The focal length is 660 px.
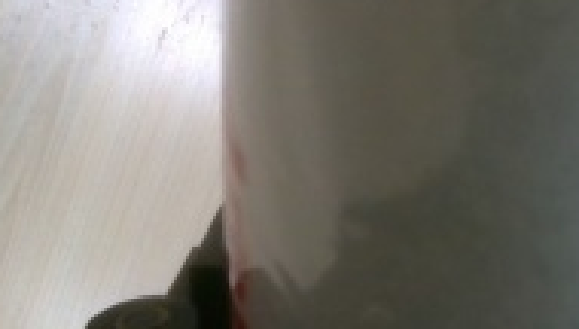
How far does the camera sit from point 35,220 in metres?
0.294

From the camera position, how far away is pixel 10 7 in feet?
0.769

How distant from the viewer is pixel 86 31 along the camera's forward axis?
0.283 metres

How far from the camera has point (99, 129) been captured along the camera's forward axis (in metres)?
0.319

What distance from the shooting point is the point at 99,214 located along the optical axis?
1.142 ft

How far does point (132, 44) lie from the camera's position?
320 mm

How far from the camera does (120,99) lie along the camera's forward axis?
1.075 feet

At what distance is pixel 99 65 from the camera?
0.300 m

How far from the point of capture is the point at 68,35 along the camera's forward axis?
0.892ft
